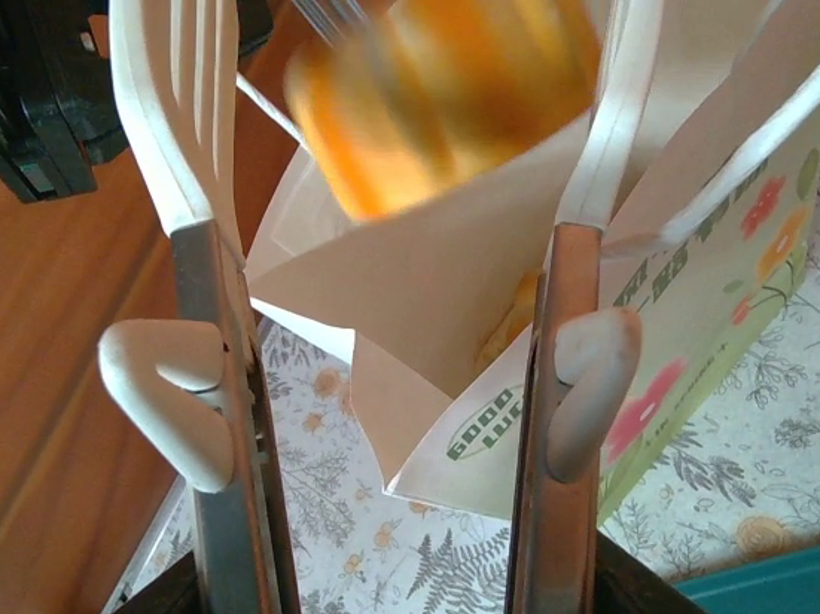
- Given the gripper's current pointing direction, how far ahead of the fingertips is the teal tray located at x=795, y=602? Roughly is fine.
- Around 14 cm to go.
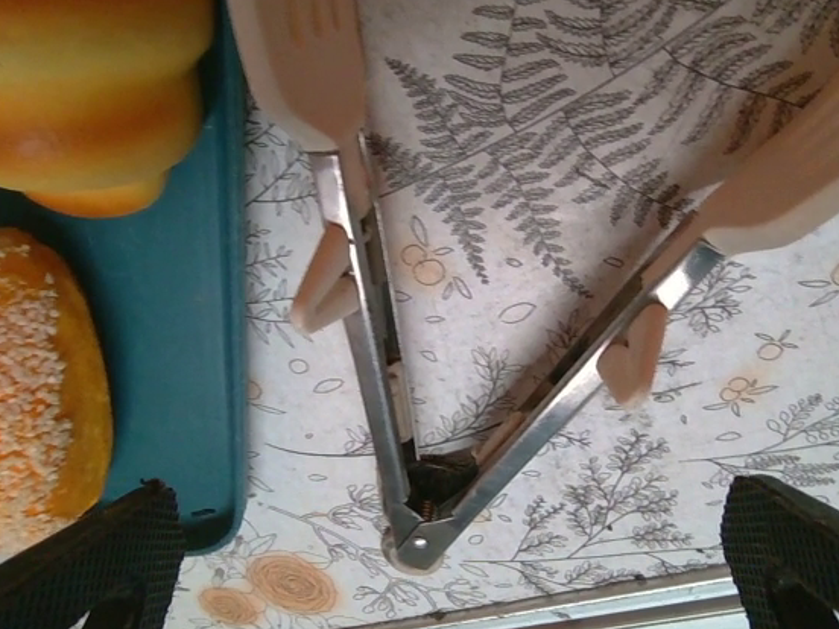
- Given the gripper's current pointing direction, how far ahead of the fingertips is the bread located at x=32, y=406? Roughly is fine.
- Around 5 cm to go.
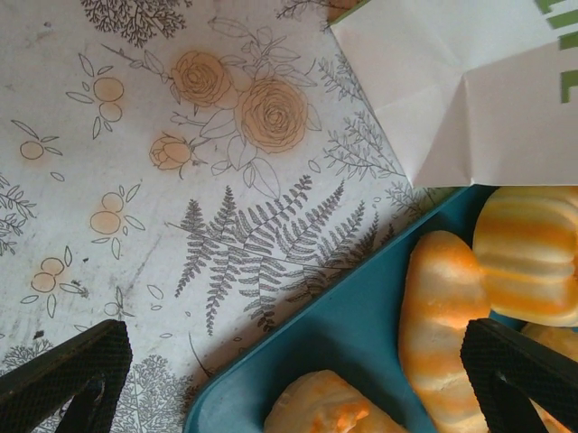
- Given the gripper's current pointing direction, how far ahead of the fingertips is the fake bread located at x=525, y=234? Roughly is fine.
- Around 10 cm to go.
